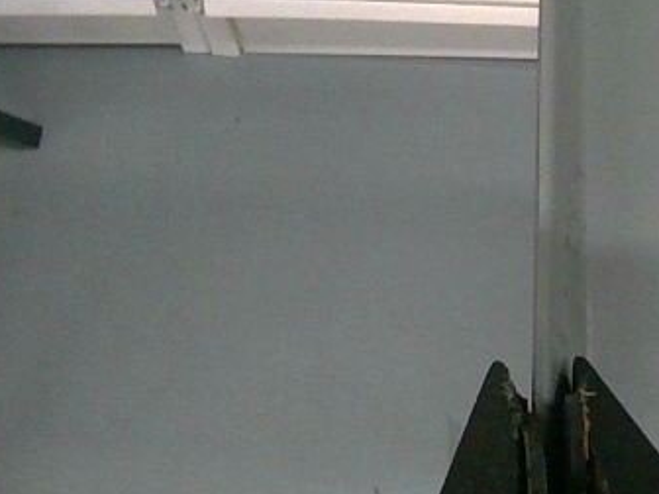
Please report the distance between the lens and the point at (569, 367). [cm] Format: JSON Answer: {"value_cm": 8.8}
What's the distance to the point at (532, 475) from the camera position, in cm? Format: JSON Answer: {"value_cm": 8.1}
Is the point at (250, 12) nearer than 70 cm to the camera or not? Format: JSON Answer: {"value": false}
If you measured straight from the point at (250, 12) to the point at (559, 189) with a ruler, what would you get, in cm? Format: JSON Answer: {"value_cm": 95.5}
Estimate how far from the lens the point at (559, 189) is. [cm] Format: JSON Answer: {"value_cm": 11.5}
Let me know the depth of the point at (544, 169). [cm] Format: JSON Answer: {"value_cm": 11.4}
